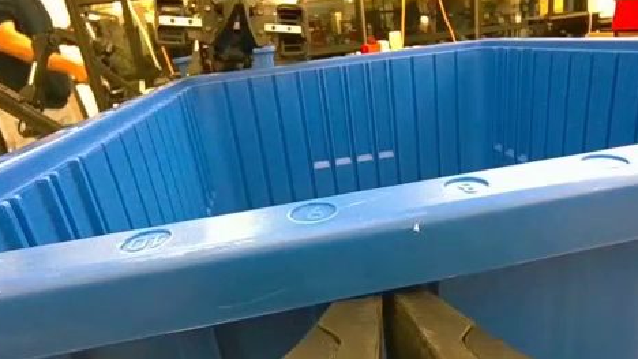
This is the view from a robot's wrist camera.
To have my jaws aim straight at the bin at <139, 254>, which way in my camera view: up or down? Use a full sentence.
To face the bin at <139, 254> head-on, the arm should shift in its camera frame up.
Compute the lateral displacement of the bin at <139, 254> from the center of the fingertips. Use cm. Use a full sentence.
With respect to the gripper tips, the lateral displacement of the bin at <139, 254> is 5.4 cm to the left.
